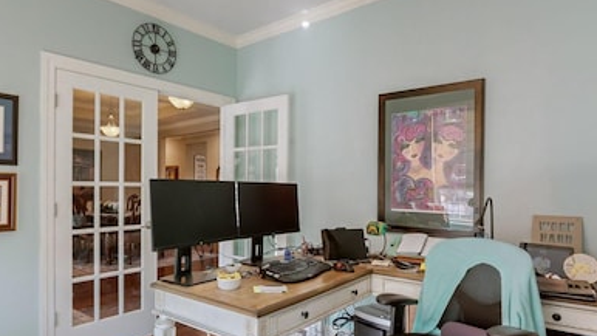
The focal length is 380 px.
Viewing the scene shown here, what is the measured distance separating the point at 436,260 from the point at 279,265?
0.80 meters

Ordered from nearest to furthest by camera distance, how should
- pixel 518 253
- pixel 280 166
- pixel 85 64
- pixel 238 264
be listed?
pixel 518 253
pixel 238 264
pixel 85 64
pixel 280 166

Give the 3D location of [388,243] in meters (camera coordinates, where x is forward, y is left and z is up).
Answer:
(2.75, -0.64, -0.56)

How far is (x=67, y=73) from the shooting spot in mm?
2606

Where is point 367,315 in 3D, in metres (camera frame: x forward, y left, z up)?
(2.38, -0.43, -0.94)

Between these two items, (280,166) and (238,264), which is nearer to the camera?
(238,264)

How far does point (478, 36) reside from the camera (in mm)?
2512

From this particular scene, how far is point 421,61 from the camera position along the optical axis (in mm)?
2735

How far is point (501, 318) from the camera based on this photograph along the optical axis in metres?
1.64

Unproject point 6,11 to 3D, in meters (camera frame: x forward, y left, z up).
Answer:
(2.34, 1.84, 0.98)

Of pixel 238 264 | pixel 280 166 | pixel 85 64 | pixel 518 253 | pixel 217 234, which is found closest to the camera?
pixel 518 253

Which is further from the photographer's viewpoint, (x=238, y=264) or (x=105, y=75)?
(x=105, y=75)

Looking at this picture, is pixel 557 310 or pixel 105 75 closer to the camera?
pixel 557 310

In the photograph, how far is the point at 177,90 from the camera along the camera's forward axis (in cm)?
327

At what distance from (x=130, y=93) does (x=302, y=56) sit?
4.76ft

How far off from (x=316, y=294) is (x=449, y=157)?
1396 millimetres

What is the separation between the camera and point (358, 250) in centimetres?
240

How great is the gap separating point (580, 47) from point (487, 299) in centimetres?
150

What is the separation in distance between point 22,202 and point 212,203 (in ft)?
4.66

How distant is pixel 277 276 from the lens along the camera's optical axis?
1.83 metres

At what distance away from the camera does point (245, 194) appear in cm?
213

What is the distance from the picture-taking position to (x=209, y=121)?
656 cm

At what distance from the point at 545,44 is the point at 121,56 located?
285 cm
